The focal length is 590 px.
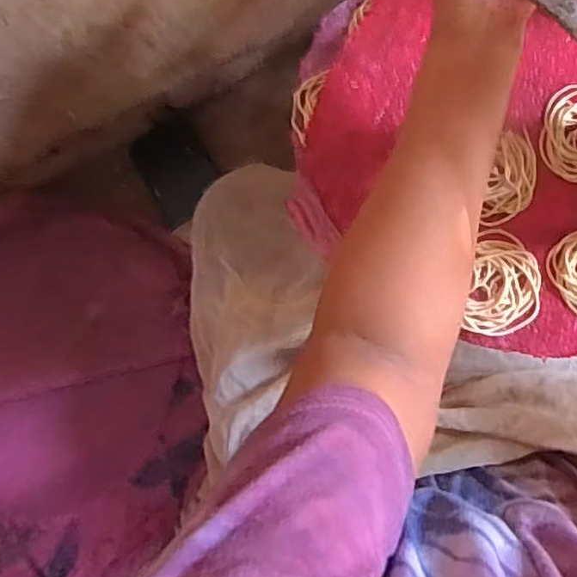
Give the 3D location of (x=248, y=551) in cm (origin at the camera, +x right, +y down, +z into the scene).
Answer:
(-0.9, 8.9, 24.2)

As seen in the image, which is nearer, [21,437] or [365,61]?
[365,61]

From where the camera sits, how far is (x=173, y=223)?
767mm

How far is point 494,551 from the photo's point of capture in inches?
12.32

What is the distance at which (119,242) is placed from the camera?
755 mm

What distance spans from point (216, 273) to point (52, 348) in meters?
0.254

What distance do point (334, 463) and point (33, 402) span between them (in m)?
0.576

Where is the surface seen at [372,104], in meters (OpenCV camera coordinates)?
(0.067, -0.146, 0.445)

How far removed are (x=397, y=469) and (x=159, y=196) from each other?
1.809 ft

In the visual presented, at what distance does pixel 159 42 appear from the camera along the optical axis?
62.3 centimetres

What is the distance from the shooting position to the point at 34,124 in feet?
2.243

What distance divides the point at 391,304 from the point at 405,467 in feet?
0.277

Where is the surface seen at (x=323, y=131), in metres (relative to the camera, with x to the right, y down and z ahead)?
(0.029, -0.125, 0.453)

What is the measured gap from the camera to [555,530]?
0.345 meters

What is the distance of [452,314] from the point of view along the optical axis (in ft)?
1.167

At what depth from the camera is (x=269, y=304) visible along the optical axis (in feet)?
1.802

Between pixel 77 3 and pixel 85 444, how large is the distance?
0.477 m

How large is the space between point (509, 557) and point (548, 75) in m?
0.332

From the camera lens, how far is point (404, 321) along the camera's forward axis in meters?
0.342
